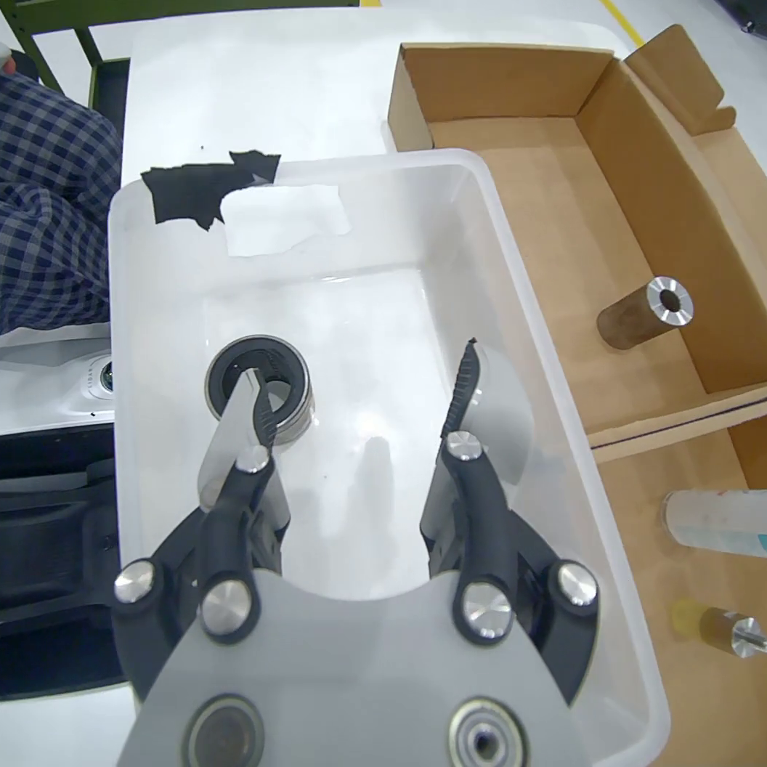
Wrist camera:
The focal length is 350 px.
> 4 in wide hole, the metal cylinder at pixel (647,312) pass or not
yes
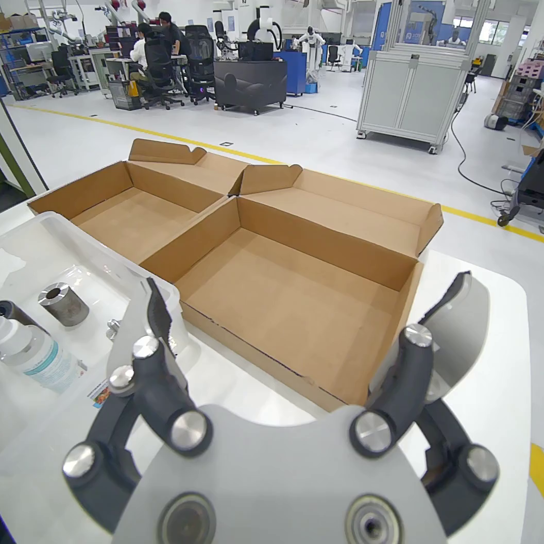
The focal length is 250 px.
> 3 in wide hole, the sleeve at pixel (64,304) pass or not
yes
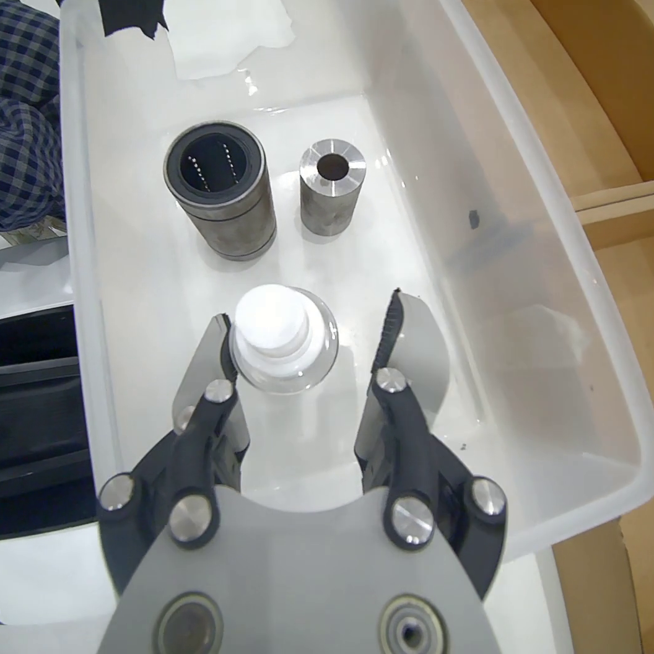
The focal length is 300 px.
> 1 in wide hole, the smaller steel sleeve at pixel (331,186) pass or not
no
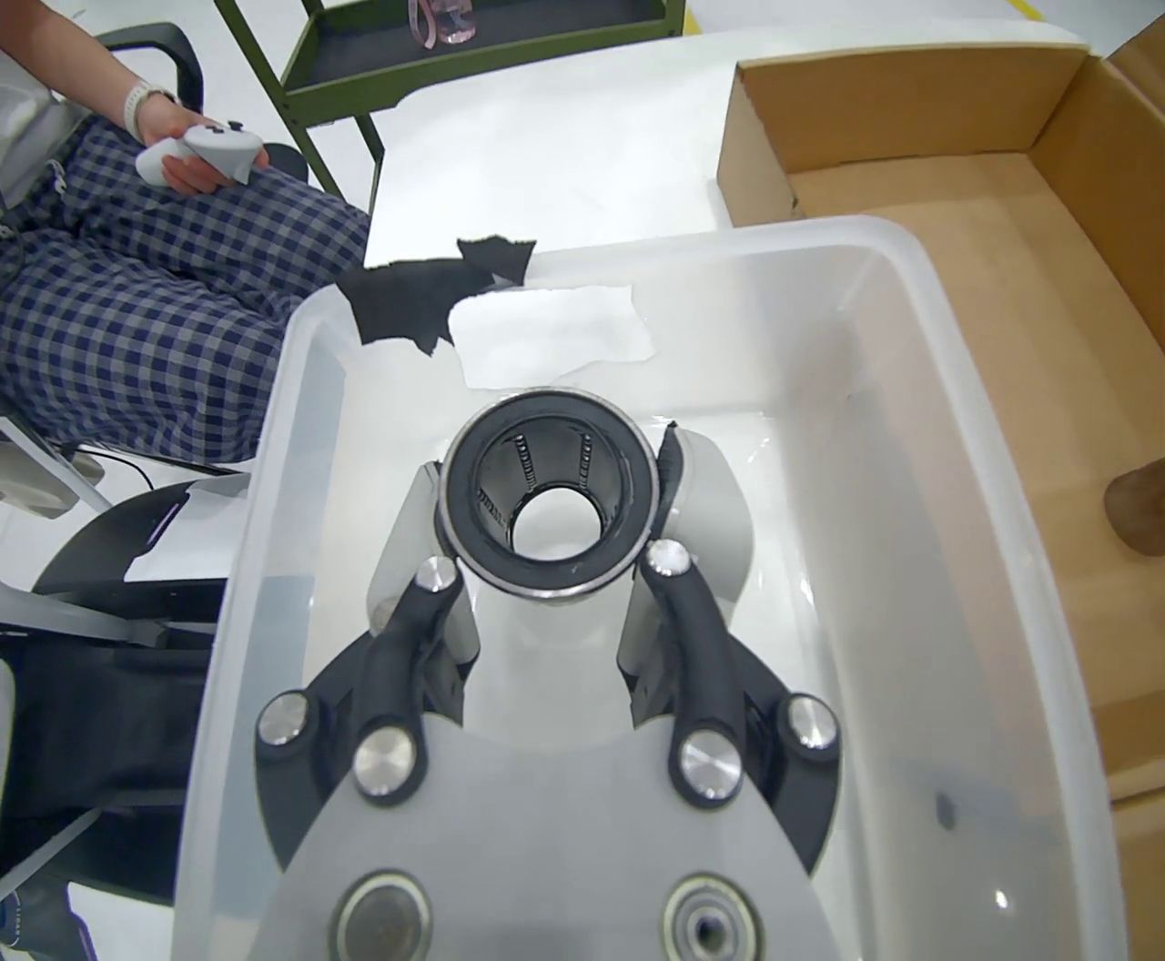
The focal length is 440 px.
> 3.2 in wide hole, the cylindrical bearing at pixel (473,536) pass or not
yes
